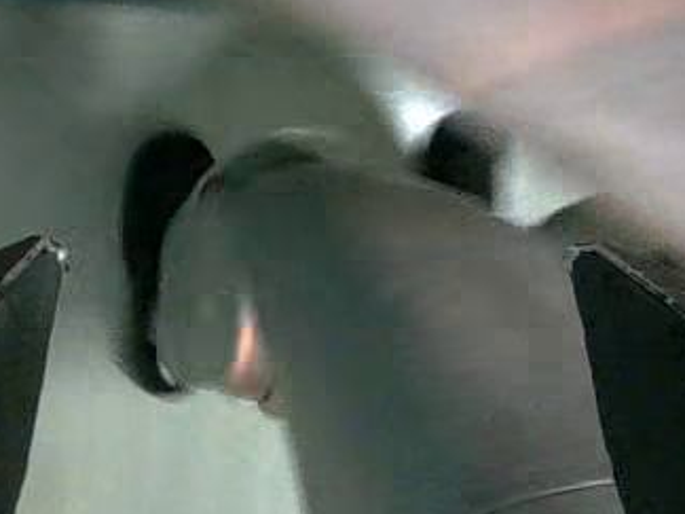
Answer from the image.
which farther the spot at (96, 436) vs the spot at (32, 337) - The spot at (96, 436).
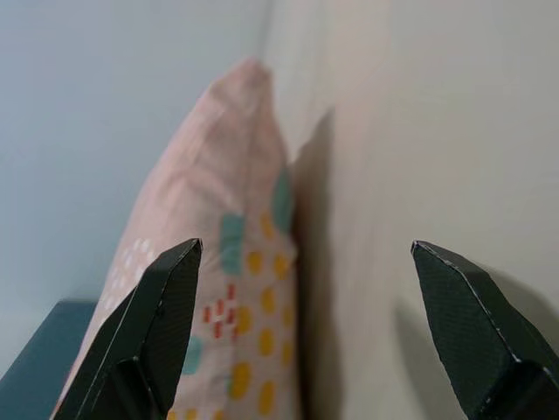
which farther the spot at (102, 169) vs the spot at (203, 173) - The spot at (102, 169).
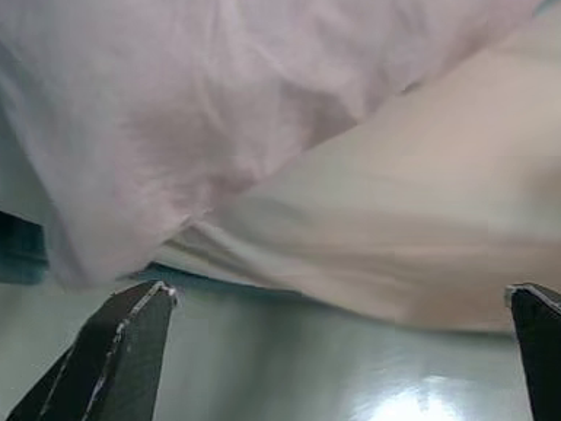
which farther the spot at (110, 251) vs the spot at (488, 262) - The spot at (488, 262).
